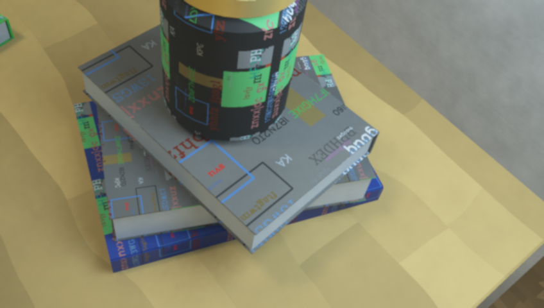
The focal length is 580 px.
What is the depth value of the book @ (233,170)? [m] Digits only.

0.364

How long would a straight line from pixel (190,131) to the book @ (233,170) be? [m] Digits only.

0.040

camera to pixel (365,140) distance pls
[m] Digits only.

0.392

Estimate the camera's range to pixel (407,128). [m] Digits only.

0.502

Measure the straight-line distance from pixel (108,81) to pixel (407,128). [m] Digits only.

0.255

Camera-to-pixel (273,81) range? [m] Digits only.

0.341

